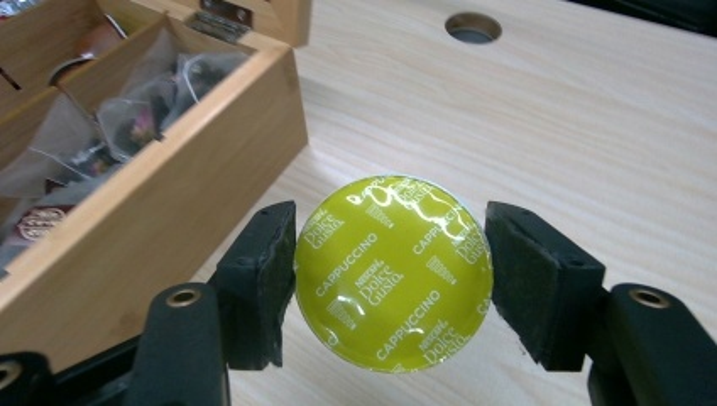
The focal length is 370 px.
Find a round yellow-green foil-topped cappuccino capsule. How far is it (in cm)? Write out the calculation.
Location: (391, 259)
Edges: (296, 274), (491, 274)
Apparent size = 491 - 296 = 195 px
Actual size: about 4.4 cm
Depth = focal length * actual size / apparent size = 370 * 4.4 / 195 = 8.3 cm
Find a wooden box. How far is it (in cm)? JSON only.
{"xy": [137, 237], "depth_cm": 15.3}
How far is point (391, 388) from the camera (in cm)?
16.7
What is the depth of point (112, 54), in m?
0.187
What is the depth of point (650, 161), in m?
0.241
